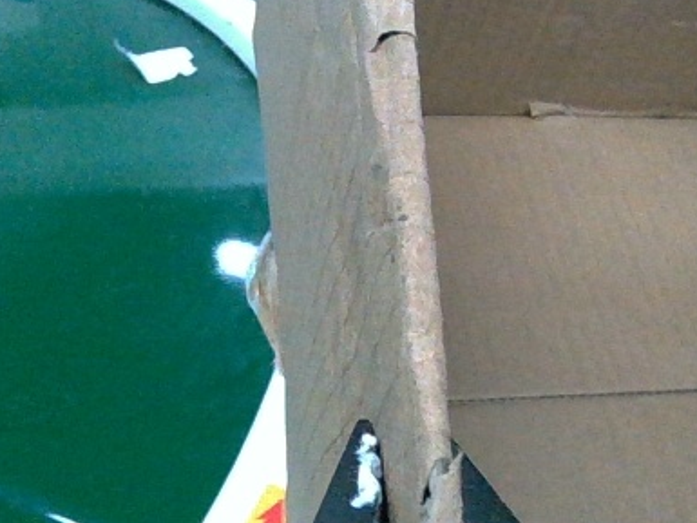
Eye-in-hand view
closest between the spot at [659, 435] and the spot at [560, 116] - the spot at [659, 435]
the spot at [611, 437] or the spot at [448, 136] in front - the spot at [611, 437]
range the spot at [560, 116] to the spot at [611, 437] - 16.8 centimeters
